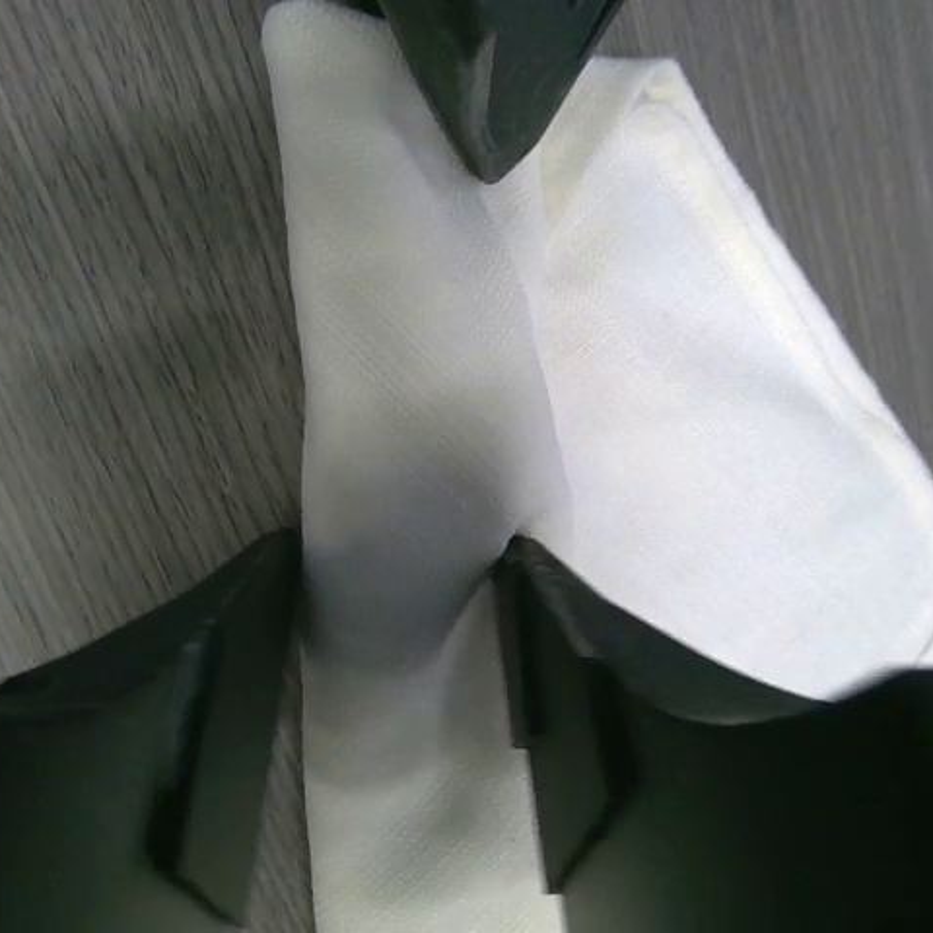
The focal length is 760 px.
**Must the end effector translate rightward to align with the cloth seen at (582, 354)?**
Yep

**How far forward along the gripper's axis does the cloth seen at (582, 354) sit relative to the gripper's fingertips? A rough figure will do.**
Around 4 cm

